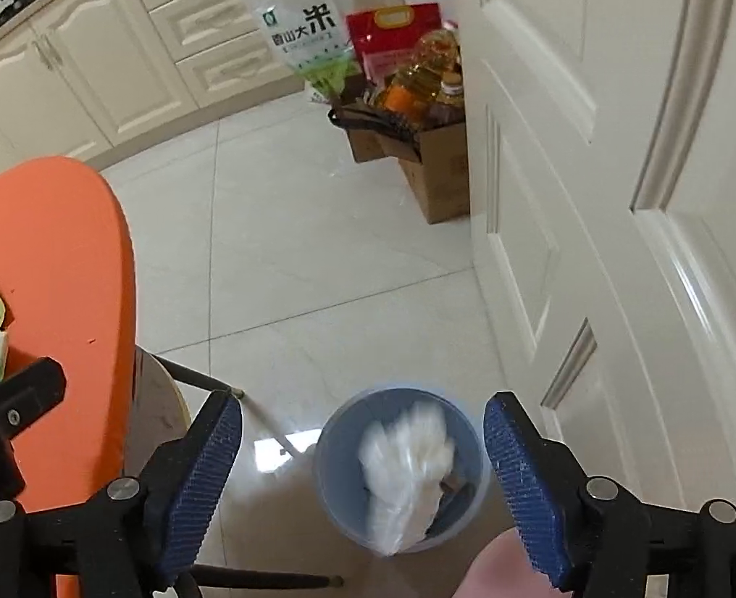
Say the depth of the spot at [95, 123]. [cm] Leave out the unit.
145.2
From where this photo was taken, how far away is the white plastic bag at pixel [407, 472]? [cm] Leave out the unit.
67.9
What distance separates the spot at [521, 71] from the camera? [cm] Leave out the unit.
36.7
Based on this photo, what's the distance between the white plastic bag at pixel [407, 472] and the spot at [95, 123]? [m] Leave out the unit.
1.699
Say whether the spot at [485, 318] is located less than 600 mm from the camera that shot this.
No.
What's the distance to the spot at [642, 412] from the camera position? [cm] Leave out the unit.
28.1
